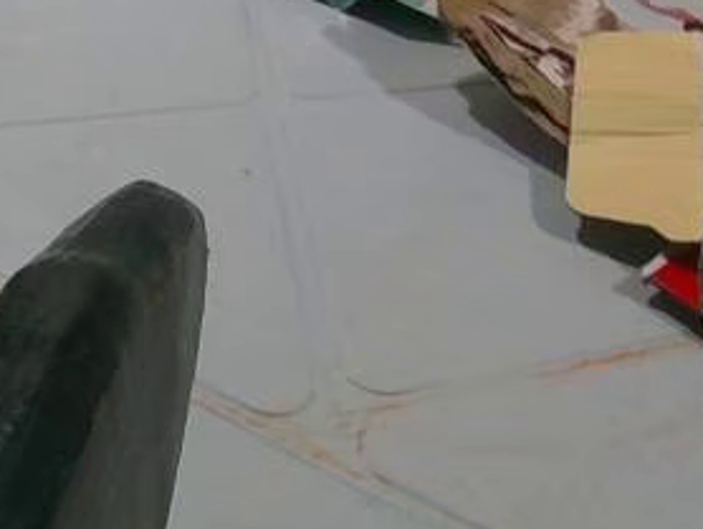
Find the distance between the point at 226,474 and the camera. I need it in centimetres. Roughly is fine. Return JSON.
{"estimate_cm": 19}
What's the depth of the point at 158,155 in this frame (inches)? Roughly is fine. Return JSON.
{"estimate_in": 10}
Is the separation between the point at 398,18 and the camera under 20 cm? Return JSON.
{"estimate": false}
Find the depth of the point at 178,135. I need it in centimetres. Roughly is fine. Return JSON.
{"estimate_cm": 27}
